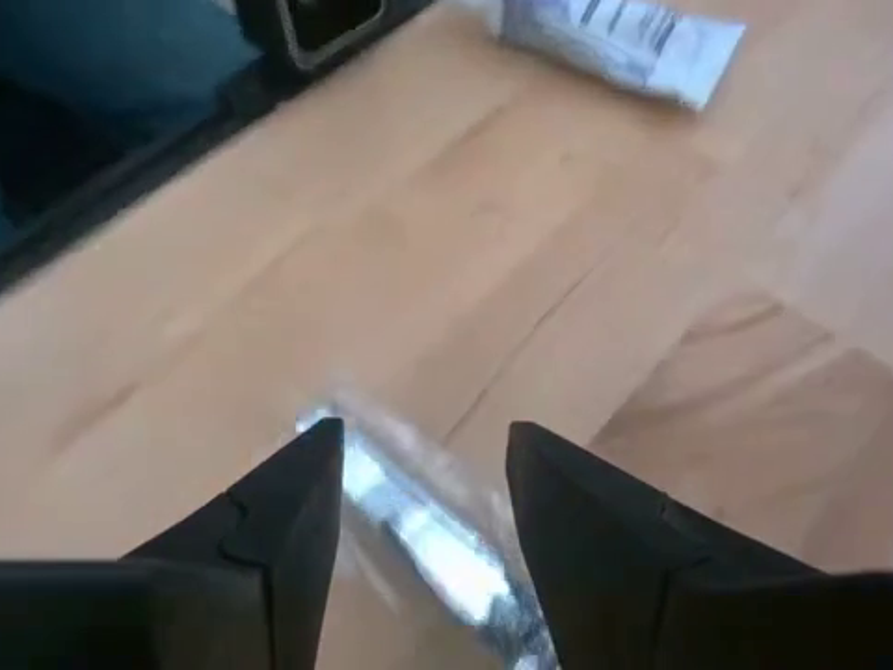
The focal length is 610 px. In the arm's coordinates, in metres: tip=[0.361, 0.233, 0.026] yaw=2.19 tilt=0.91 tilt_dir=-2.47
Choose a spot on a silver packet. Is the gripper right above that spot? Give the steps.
Silver packet: pixel (430, 522)
Spot straight below the gripper: (439, 500)
Error right in the image ≈ -0.002 m
Error up in the image ≈ -0.005 m
Image right, in the arm's axes = (cos(yaw), sin(yaw)) = (cos(2.19), sin(2.19)) = (-0.580, 0.814)
Image up, in the arm's axes = (-sin(yaw), cos(yaw)) = (-0.814, -0.580)
Move = error right × image right + error up × image up = -0.002 × (-0.580, 0.814) + (-0.005) × (-0.814, -0.580) = (0.005, 0.001) m
New position = tip + move = (0.361, 0.233) + (0.005, 0.001) = (0.366, 0.234) m
Length of the move = √(0.005² + 0.001²) = 0.005 m
Lined up (within 0.02 m)? 0.005 < 0.02, so yes
